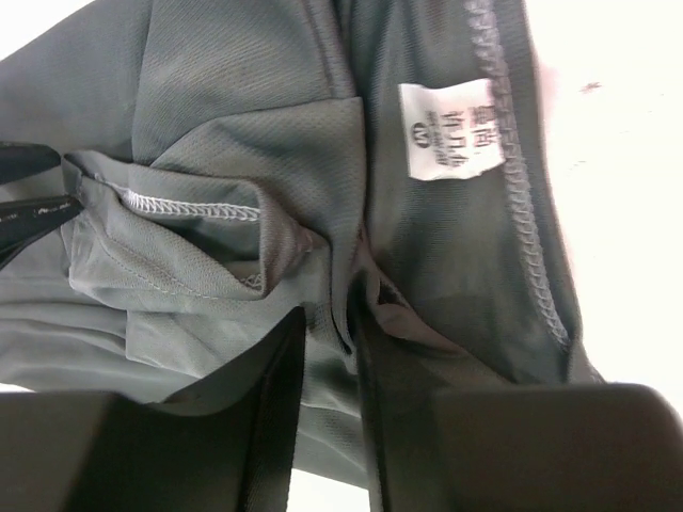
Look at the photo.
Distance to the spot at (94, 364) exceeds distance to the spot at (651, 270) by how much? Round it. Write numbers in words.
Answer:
sixteen centimetres
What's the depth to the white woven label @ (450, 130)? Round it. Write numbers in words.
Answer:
ten centimetres
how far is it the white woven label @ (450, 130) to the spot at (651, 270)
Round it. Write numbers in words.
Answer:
six centimetres
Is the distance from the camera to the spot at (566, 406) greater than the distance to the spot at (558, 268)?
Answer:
no
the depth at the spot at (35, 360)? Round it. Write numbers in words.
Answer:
thirty centimetres
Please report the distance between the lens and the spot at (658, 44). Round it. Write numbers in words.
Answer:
eight centimetres
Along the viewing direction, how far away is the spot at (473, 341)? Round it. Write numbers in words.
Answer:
thirteen centimetres
